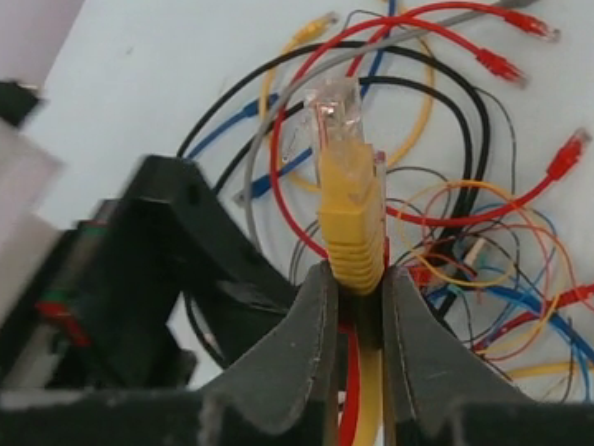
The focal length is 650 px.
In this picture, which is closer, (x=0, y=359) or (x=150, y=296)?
(x=0, y=359)

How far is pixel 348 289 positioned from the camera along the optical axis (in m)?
0.133

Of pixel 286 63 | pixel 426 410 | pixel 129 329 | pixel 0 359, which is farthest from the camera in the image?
pixel 286 63

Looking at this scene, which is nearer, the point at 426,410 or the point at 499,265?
the point at 426,410

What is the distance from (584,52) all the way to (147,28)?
44.4cm

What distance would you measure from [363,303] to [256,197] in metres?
0.435

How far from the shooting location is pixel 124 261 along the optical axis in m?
0.204

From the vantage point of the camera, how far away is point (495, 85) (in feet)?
1.607

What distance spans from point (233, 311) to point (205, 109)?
421mm

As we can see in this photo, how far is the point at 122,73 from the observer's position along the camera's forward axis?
692 millimetres

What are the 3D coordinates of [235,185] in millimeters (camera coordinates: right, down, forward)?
(-54, -33, 584)

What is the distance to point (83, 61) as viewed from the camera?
2.383ft

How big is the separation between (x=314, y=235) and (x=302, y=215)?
0.021 meters

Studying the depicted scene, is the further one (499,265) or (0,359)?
(499,265)

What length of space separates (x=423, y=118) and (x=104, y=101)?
356mm

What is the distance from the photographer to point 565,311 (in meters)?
0.423

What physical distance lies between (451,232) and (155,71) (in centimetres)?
36.3

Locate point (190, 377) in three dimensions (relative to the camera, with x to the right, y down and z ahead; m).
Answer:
(-0.041, 0.061, 0.263)

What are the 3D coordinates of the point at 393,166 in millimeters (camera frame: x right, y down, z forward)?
(78, -46, 513)

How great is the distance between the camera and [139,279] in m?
0.211

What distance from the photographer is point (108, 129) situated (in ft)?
2.231

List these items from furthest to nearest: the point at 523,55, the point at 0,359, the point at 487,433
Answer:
the point at 523,55 → the point at 0,359 → the point at 487,433

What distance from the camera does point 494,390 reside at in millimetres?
77
